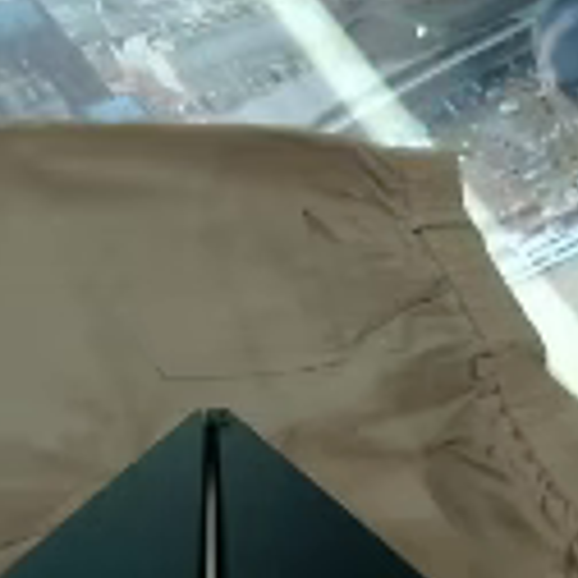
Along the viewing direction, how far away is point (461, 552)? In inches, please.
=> 20.5 in
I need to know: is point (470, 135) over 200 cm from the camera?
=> Nope
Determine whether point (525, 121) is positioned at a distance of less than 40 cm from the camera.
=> Nope
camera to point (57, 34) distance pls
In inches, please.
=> 24.3 in
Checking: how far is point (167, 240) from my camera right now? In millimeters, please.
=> 564 mm
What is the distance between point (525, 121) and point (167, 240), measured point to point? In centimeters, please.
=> 24.4 cm
